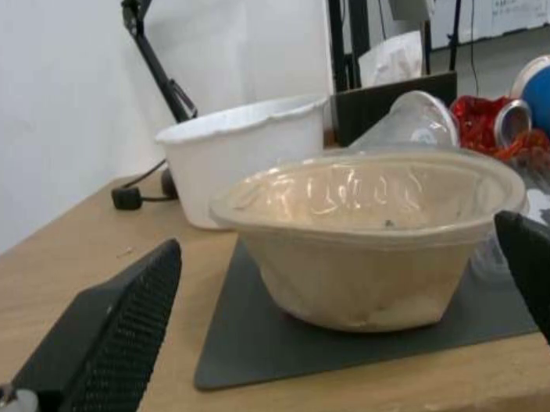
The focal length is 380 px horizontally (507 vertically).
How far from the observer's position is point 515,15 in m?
2.310

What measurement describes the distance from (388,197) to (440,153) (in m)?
0.044

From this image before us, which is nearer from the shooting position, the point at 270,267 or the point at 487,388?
the point at 487,388

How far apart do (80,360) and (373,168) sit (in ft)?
0.839

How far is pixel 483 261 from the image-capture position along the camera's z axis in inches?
10.04

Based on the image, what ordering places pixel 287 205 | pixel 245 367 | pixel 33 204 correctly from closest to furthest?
1. pixel 245 367
2. pixel 287 205
3. pixel 33 204

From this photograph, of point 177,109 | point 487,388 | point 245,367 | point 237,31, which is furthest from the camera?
point 237,31

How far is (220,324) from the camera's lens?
276 millimetres

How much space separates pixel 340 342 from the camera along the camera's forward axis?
0.231m

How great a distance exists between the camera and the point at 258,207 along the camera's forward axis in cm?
29.8

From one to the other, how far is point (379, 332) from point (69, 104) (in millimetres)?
795

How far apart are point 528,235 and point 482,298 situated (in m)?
0.160

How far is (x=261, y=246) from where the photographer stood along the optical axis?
0.228 meters

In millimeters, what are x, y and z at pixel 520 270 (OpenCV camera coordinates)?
(69, 14, 101)

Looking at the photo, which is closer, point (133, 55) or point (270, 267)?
point (270, 267)

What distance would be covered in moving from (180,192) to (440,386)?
34.8 cm

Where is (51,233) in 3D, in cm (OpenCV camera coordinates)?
(-32.7, 3.1, 58.3)

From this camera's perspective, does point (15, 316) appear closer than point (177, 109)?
Yes

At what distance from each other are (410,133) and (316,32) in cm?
40.5

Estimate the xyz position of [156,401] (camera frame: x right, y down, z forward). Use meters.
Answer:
(-0.067, 0.085, 0.224)

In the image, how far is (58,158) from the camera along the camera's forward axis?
84.5 centimetres

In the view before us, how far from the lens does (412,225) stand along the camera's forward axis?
26.6 centimetres

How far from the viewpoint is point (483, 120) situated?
1.641ft
